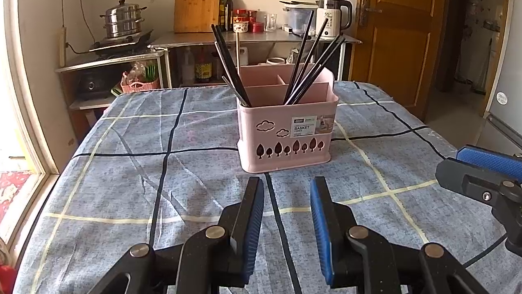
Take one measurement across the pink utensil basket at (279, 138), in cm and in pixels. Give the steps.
Real size ≈ 14.4 cm
Edge pixels: (238, 118), (334, 118)
Size in the image = 334 - 238 = 96 px
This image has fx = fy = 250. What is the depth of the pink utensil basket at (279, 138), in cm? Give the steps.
Distance from the camera = focal length × real size / size in the image = 250 × 14.4 / 96 = 37.5 cm
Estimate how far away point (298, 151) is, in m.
0.394
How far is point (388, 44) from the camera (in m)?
1.585
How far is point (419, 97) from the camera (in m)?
1.874
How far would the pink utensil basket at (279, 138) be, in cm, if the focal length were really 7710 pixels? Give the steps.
Distance from the camera = focal length × real size / size in the image = 7710 × 14.4 / 96 = 1156.5 cm
